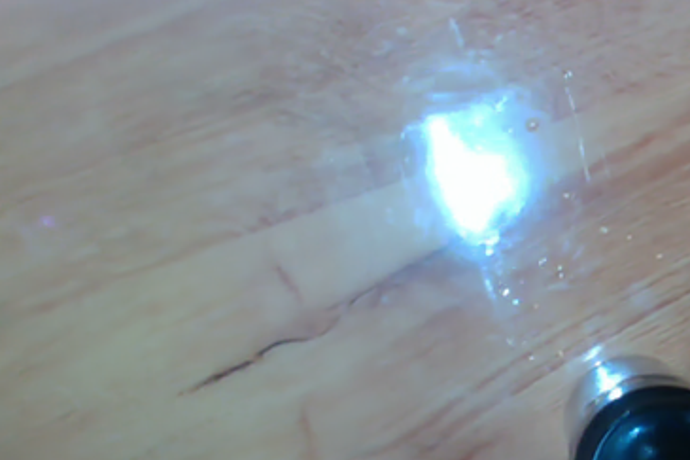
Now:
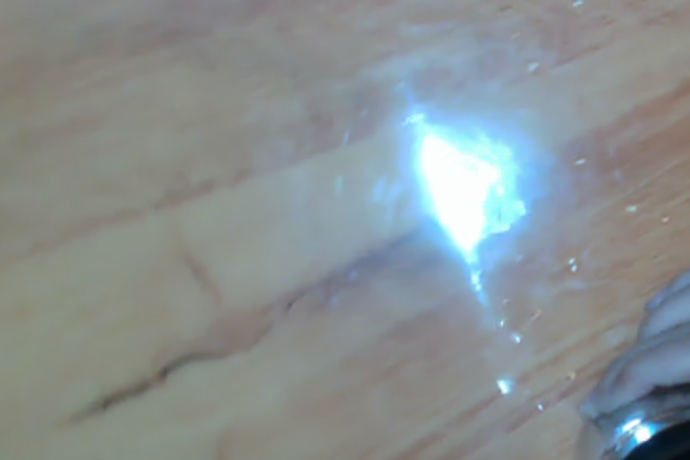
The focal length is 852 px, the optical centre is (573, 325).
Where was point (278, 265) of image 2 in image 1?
[343, 273]
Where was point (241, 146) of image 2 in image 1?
[315, 184]
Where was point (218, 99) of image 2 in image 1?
[298, 149]
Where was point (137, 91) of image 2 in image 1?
[237, 143]
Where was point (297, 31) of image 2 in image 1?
[356, 98]
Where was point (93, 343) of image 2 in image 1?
[207, 330]
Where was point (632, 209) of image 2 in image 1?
[604, 229]
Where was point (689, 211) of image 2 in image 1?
[647, 231]
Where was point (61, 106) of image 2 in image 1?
[181, 155]
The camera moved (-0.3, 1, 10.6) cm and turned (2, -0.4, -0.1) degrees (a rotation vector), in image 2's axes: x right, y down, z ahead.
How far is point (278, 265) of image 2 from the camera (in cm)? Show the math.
Same point in image 1: (343, 273)
Lens distortion: small
Corrected for the turn = (343, 273) rotated by (-2, 0.4, 0.1) degrees = (350, 302)
Parallax in x = 350 - 278 = 72 px
Pixels from centre = 350 - 573 = -223 px
Depth = (focal length × move right - pixels from centre × move ahead) / parallax = (852 × (-0.3) - (-223) × 10.6) / 72 = (-255.6 - (-2363.8)) / 72 = 2108.2 / 72 = 29.3 cm
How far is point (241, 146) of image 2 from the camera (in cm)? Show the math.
Same point in image 1: (315, 184)
Lens distortion: small
Corrected for the turn = (315, 184) rotated by (-2, 0.4, 0.1) degrees = (323, 214)
Parallax in x = 323 - 241 = 82 px
Pixels from centre = 323 - 573 = -250 px
Depth = (focal length × move right - pixels from centre × move ahead) / parallax = (852 × (-0.3) - (-250) × 10.6) / 82 = (-255.6 - (-2650)) / 82 = 2394.4 / 82 = 29.2 cm
